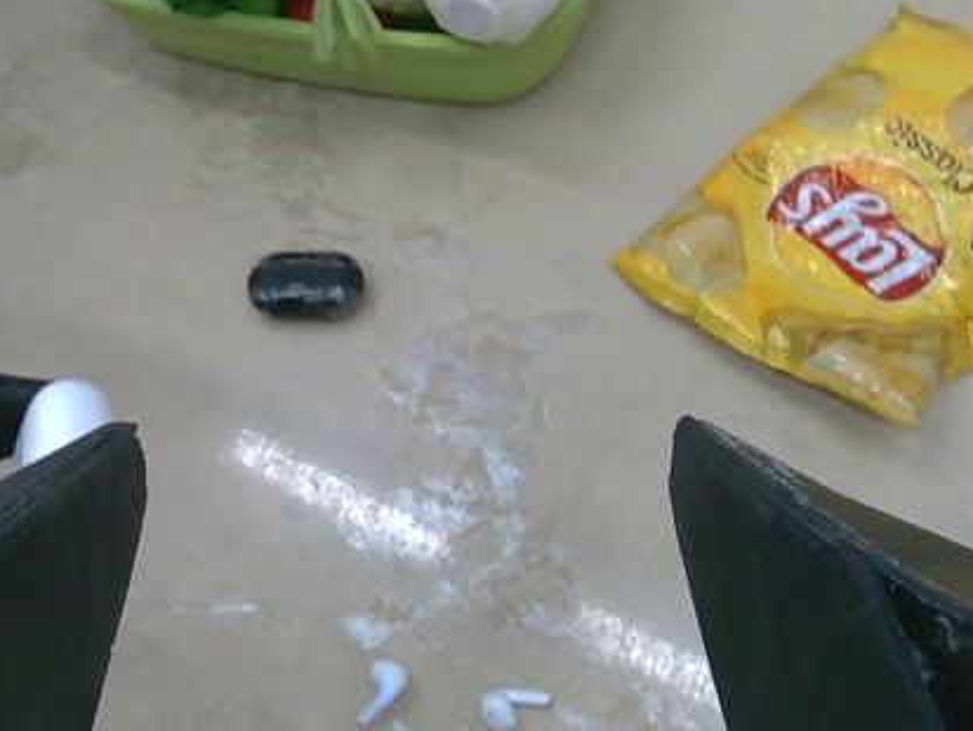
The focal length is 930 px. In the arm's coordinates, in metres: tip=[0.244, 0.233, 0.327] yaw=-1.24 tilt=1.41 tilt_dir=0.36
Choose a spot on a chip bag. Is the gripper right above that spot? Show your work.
Chip bag: pixel (908, 208)
Spot straight below the gripper: (546, 719)
Error right in the image: about 0.203 m
Error up in the image: about 0.233 m
Image right, in the arm's axes = (cos(yaw), sin(yaw)) = (cos(-1.24), sin(-1.24)) = (0.325, -0.946)
Image up, in the arm's axes = (-sin(yaw), cos(yaw)) = (0.946, 0.325)
Move = error right * image right + error up * image up = 0.203 * (0.325, -0.946) + 0.233 * (0.946, 0.325) = (0.286, -0.116) m
New position = tip + move = (0.244, 0.233) + (0.286, -0.116) = (0.530, 0.117) m
Distance to move = sqrt(0.286^2 + (-0.116)^2) = 0.309 m
Lined up (within 0.02 m)? 0.309 >= 0.02, so no
